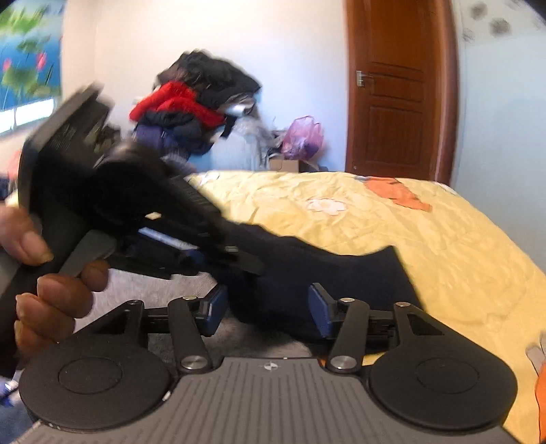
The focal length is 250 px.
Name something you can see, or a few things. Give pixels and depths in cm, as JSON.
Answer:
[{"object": "brown door", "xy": [399, 92], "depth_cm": 170.5}, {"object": "bedspread", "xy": [427, 246], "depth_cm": 27.7}, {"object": "pink bag", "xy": [304, 137], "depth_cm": 174.6}]

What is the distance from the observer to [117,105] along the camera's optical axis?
2099mm

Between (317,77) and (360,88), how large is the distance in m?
0.363

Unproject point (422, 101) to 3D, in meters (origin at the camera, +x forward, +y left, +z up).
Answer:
(1.696, -1.310, 1.087)

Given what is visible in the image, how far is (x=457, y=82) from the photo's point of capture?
743 mm

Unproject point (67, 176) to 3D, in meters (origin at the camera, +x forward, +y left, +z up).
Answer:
(0.095, 0.101, 0.026)

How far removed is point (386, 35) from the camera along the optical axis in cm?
148.2

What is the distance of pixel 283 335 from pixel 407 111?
224.0 cm

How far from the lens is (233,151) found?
63.93 inches

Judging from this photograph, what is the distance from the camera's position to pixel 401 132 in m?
1.860

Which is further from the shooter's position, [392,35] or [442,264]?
[392,35]

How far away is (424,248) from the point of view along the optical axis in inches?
10.84

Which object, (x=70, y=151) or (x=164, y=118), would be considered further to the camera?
(x=164, y=118)

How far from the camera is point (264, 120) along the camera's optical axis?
80.42 inches

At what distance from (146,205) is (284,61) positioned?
84.53 inches

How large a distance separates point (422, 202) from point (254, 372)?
0.440 m

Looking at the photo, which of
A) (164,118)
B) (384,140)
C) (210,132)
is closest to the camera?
(164,118)

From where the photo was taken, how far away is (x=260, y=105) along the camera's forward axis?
1.988 m
